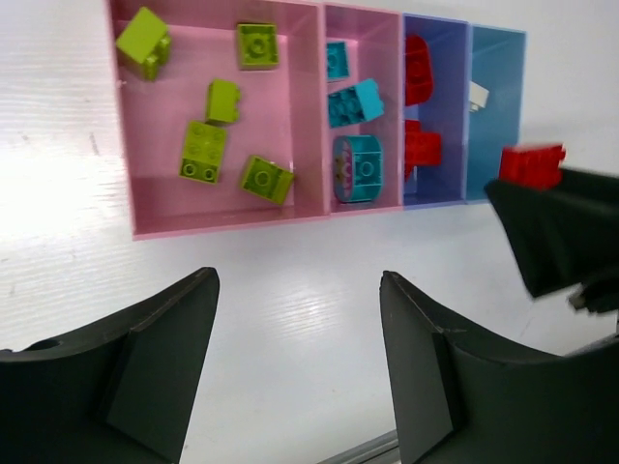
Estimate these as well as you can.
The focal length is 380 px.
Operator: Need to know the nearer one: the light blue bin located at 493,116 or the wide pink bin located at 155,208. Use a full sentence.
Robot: Between the light blue bin located at 493,116 and the wide pink bin located at 155,208, the one that comes first in depth is the wide pink bin.
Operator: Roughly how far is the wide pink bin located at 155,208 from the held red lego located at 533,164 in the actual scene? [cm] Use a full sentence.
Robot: In the real scene, the wide pink bin located at 155,208 and the held red lego located at 533,164 are separated by 29.3 centimetres, point to point.
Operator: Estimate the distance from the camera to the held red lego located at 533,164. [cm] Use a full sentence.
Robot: The held red lego located at 533,164 appears at a camera distance of 25.2 centimetres.
